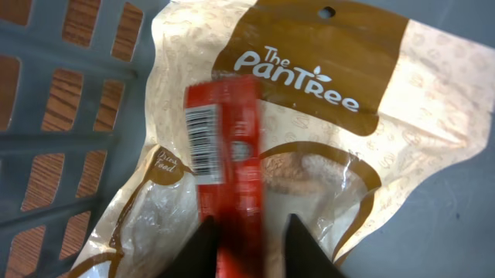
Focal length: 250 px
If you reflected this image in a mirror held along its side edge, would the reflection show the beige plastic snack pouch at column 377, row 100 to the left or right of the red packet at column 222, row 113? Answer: left
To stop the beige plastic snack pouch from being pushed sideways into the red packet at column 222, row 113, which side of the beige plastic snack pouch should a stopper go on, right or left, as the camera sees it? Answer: left
